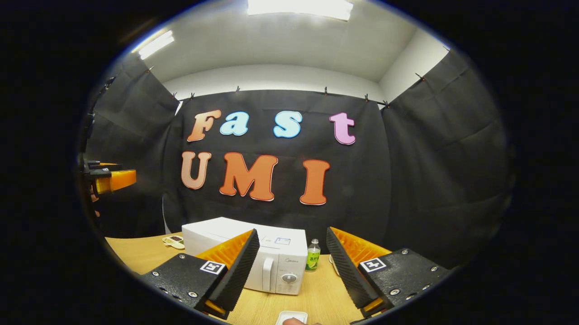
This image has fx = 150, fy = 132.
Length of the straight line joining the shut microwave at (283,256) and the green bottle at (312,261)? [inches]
11.7in.
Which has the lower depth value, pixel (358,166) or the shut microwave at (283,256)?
The shut microwave at (283,256).
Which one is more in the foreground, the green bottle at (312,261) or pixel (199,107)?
The green bottle at (312,261).
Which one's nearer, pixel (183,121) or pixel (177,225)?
Pixel (177,225).
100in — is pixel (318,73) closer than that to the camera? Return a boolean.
True
